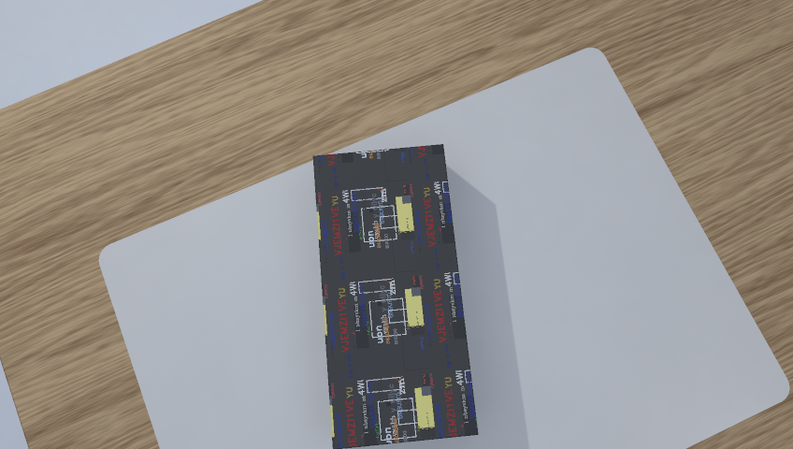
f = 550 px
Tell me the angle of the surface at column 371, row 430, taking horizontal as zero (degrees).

0°

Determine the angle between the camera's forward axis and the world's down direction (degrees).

12°

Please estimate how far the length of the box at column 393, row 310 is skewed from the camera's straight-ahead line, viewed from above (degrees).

6°

